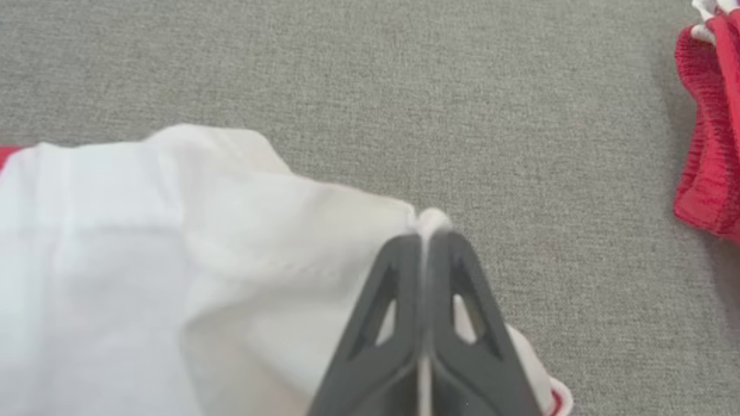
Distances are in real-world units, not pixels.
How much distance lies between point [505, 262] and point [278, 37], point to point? approx 13cm
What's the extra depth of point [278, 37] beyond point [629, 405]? The gap is 8cm.
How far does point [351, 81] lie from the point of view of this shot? The depth is 26cm.
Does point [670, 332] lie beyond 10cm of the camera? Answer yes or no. yes
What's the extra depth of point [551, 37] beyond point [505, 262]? I'd say 7cm.
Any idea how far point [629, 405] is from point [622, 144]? I get 10cm.
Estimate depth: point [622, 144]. The depth is 25cm.
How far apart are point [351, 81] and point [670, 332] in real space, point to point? roughly 14cm
